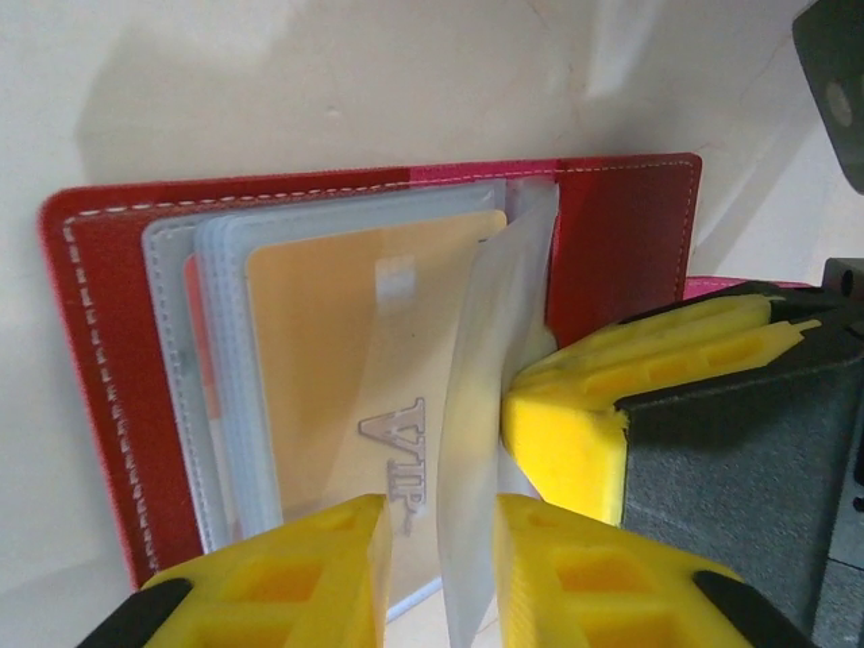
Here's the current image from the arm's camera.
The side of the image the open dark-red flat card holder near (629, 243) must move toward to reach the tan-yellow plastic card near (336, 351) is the left.
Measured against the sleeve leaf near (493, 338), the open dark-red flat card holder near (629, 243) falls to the right in the image.
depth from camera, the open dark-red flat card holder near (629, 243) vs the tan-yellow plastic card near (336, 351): farther
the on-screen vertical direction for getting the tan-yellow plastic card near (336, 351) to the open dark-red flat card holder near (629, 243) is up
